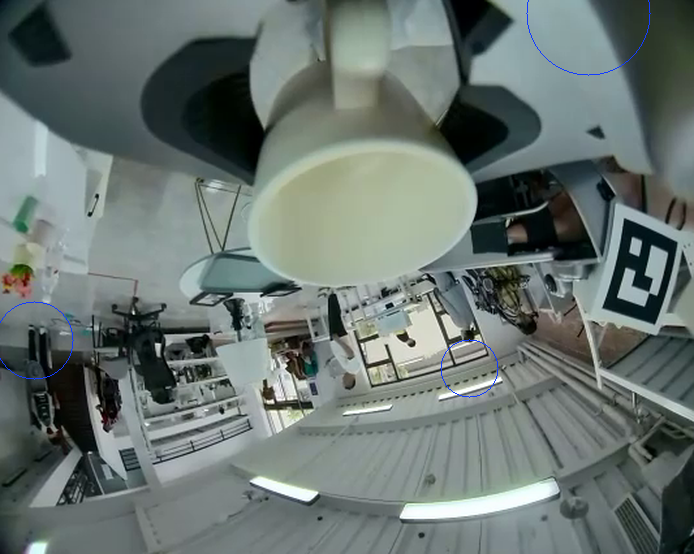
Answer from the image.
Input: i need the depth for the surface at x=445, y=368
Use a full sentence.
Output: By my estimate, the surface at x=445, y=368 is 424 cm from the camera.
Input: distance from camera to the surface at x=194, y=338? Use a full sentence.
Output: Relative to the camera, the surface at x=194, y=338 sits at a depth of 295 cm.
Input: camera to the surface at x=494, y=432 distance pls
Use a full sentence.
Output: The distance between the lens and the surface at x=494, y=432 is 183 cm.
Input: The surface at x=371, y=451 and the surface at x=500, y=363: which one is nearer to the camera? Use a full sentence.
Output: Between the surface at x=371, y=451 and the surface at x=500, y=363, the one more in the foreground is the surface at x=371, y=451.
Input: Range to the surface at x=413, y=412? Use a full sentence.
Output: The surface at x=413, y=412 sits 336 cm from the camera.
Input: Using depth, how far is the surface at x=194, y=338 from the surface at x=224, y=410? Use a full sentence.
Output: As the crow flies, the surface at x=194, y=338 to the surface at x=224, y=410 is 146 cm.
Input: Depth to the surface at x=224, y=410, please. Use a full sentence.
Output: Looking through the camera, the surface at x=224, y=410 is about 296 cm away.
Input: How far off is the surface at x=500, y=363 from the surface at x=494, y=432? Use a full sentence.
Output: The actual distance between the surface at x=494, y=432 and the surface at x=500, y=363 is close to 238 cm.
